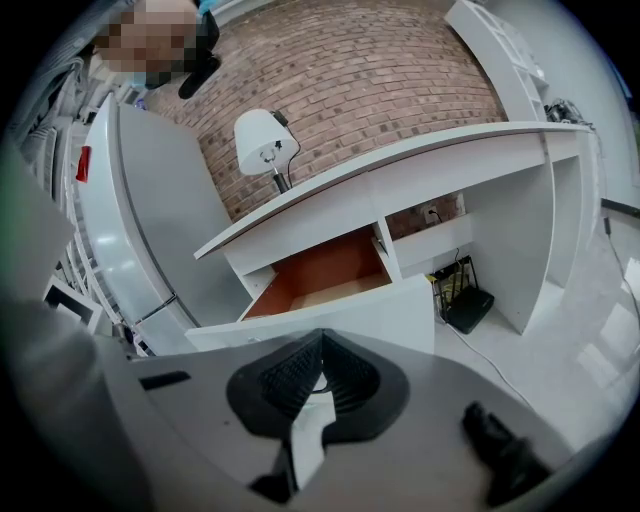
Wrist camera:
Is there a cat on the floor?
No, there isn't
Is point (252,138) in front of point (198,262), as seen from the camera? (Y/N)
Y.
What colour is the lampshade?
White
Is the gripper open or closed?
The gripper looks closed or nearly closed, with its fingers meeting at the tip.
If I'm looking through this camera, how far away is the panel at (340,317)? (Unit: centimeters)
10.5 cm.
